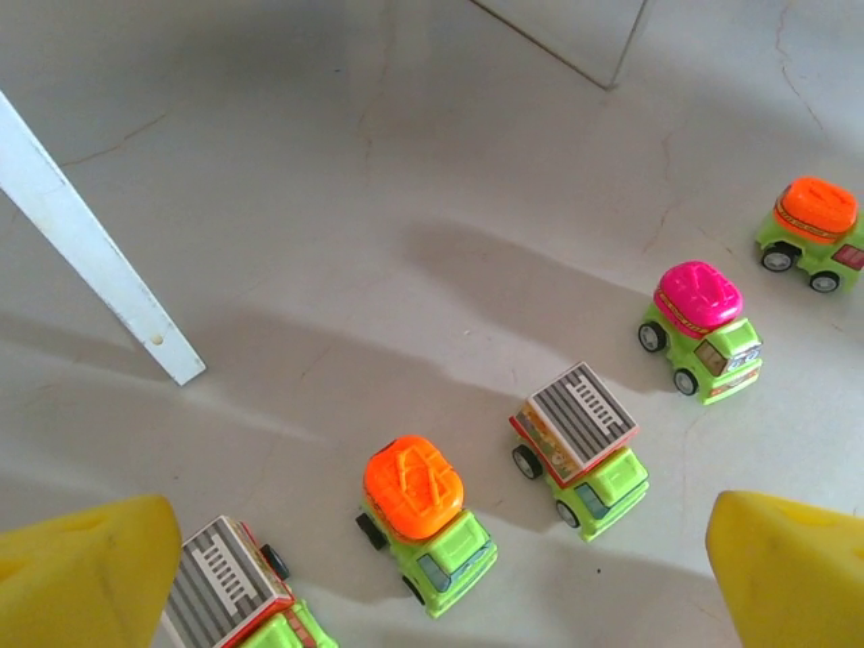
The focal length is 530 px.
If the camera photo were rotated 360 degrees, which side of the orange-topped truck @ [415, 513] would the pink-topped truck @ [694, 320] appear on: right or left? Return JSON.
Answer:
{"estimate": "right"}
Which direction, as seen by the camera, would carry the orange-topped truck @ [415, 513] toward the pink-topped truck @ [694, 320] rather than away from it: right or left? Return JSON.
Answer:
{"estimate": "right"}
Suppose the wrist-camera picture is spun 180 degrees. Of the pink-topped truck @ [694, 320] or the orange-topped truck @ [415, 513], which ends up closer to the image's top? Return JSON.
Answer:
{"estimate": "the orange-topped truck"}
